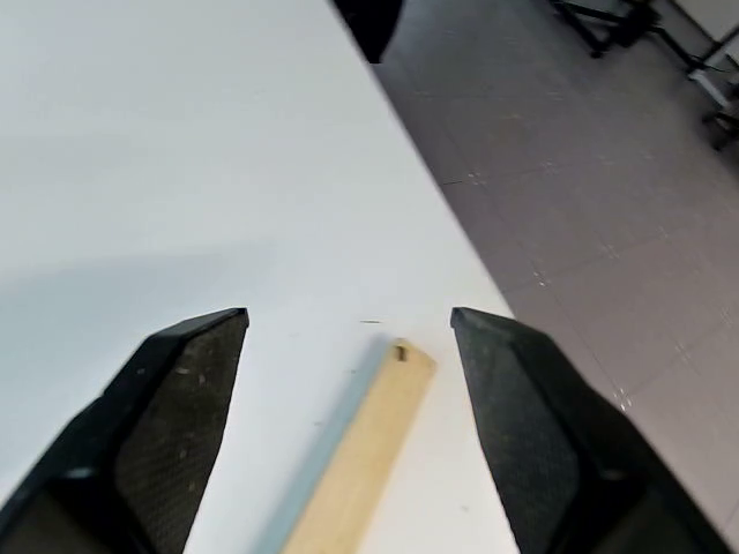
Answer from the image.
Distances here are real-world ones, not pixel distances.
(1) how far between pixel (364, 125) and pixel (195, 305)
Solution: 163 mm
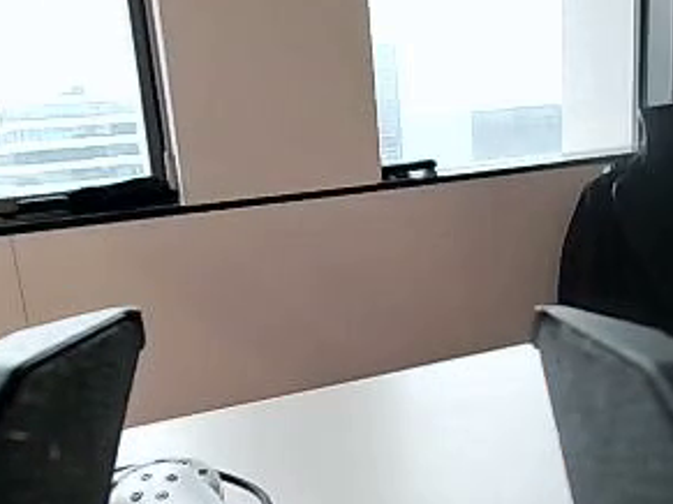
(2) how far between pixel (56, 345) and pixel (15, 350)
Solution: 4 mm
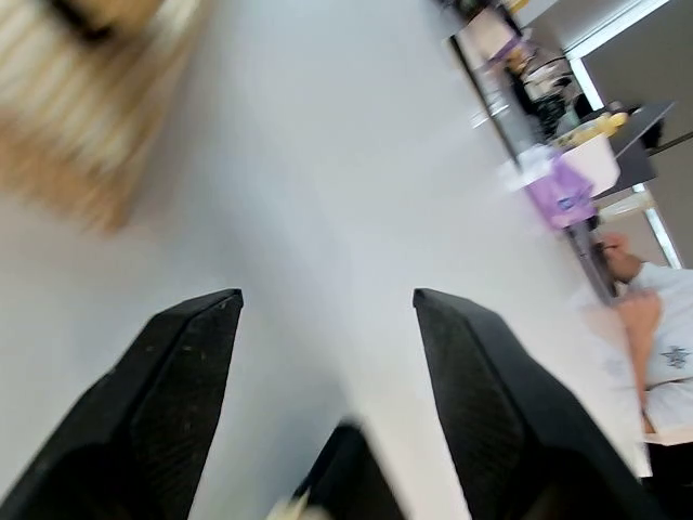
(3) how far between pixel (557, 178) and pixel (224, 295)
Solution: 568 mm
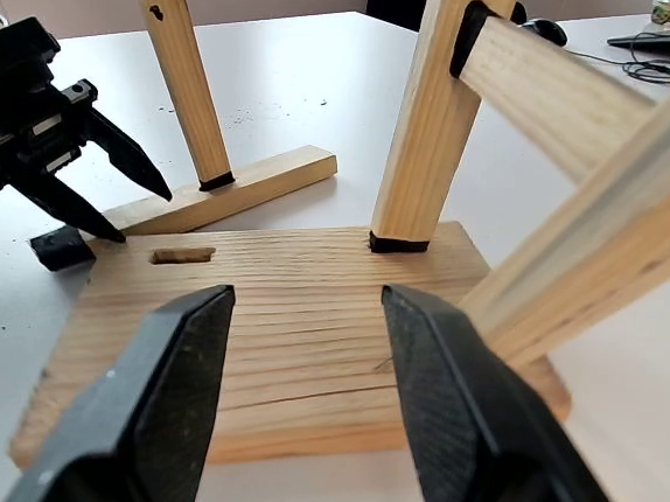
(4) how far between pixel (14, 224) and pixel (335, 293)
Solution: 256 mm
